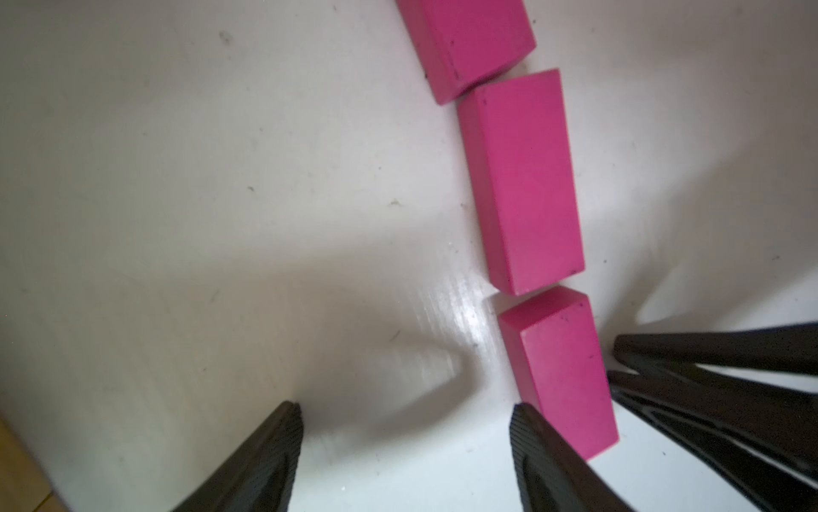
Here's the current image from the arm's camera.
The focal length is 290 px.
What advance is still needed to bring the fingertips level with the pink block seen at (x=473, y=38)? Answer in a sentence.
The along-axis distance from the fingertips to the pink block seen at (x=473, y=38) works out to 3.1cm.
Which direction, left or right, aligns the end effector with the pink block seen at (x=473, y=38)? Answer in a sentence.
With the gripper as reference, the pink block seen at (x=473, y=38) sits to the right.
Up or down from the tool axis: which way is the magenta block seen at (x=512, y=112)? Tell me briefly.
Move up.
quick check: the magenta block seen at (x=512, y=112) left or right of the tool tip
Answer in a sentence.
To grasp the magenta block seen at (x=512, y=112), the jaws have to slide right.
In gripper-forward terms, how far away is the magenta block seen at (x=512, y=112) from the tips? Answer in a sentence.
Only counting the approach direction, the magenta block seen at (x=512, y=112) is forward of the fingertip plane by 2.8cm.
